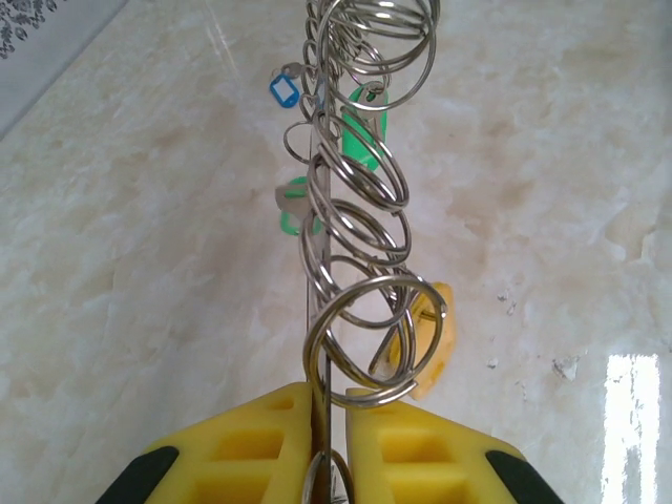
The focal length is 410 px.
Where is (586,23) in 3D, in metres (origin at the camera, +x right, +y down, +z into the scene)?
(0.246, -0.222, 0.390)

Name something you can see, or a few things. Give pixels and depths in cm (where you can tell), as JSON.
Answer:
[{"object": "blue tag", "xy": [284, 89], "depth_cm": 41.6}, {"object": "green cap", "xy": [362, 137]}, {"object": "small silvery keys", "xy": [291, 197]}]

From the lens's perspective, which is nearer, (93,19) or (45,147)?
(45,147)

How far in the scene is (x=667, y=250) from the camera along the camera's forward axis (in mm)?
271

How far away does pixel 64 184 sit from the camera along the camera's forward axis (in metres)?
0.416

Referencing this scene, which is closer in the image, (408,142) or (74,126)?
(408,142)

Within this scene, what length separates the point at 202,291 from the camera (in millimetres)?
323

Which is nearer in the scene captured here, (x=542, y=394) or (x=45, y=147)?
(x=542, y=394)

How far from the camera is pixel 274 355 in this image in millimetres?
286

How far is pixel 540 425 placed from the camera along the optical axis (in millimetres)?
235

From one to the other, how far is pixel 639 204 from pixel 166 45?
0.527 meters

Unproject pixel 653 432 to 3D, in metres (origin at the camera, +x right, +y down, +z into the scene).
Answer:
(0.178, 0.097, 0.224)

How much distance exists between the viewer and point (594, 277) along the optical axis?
271mm

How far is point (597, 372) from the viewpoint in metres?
0.243

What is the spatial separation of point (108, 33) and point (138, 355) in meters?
0.475

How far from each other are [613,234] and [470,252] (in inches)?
3.82

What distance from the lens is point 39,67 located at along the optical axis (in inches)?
20.78

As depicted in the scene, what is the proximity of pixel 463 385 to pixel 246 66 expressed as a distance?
0.395 meters
